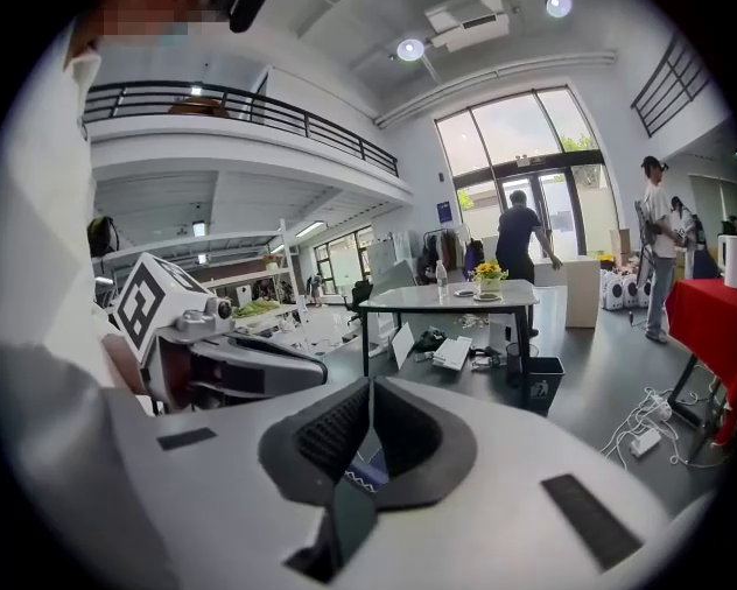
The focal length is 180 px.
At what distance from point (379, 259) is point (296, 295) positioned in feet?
10.148

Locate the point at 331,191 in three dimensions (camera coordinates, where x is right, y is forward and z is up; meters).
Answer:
(-0.715, 3.054, 1.992)

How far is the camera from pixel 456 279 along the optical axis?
11.826 feet

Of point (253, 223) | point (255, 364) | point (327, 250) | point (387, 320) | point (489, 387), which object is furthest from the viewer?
point (327, 250)

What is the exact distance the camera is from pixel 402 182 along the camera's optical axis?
3680mm

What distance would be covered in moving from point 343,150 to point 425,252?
2.754 meters

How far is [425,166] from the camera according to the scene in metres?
3.591

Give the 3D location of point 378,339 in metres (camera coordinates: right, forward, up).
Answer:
(0.127, 2.219, -0.579)

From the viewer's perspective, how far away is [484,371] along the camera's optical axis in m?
1.292

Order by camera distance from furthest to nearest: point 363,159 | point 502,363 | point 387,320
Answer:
point 363,159
point 387,320
point 502,363

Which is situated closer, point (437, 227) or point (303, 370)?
point (303, 370)

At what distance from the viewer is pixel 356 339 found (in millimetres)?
2678

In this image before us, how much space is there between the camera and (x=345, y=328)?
3.988 meters

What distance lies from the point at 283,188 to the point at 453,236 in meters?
3.434

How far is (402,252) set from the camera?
13.718ft

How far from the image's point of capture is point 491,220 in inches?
129.99

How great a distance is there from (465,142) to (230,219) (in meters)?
5.561

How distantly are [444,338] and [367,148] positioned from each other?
4.011 metres

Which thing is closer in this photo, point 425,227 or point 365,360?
point 365,360

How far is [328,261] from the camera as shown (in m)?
6.494

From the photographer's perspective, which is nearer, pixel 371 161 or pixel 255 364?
pixel 255 364

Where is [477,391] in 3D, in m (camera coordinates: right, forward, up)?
(0.823, 1.112, -0.736)

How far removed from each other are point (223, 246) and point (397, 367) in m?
2.413
